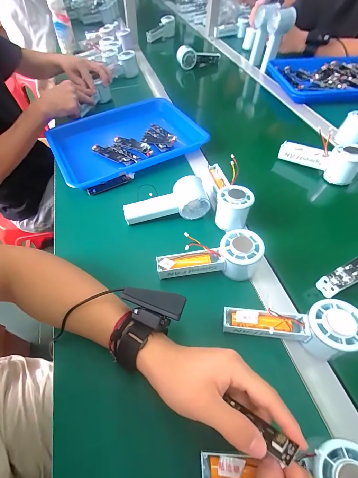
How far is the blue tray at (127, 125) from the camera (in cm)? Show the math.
Edge pixels: (57, 165), (191, 119)
Physical size: about 34.6 cm
Apparent size = sqrt((191 - 57)^2 + (165 - 119)^2) = 142 px
Focal length: about 240 px
Distance = focal length * physical size / apparent size = 240 * 34.6 / 142 = 58.5 cm
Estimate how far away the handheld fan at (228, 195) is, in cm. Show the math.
Edge pixels: (232, 154), (241, 228)
Physical size: about 13.4 cm
Apparent size = sqrt((241 - 232)^2 + (228 - 154)^2) = 75 px
Distance = focal length * physical size / apparent size = 240 * 13.4 / 75 = 42.9 cm
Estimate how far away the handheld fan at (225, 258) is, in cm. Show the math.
Edge pixels: (156, 257), (262, 257)
Physical size: about 16.0 cm
Apparent size = 262 - 156 = 106 px
Distance = focal length * physical size / apparent size = 240 * 16.0 / 106 = 36.2 cm
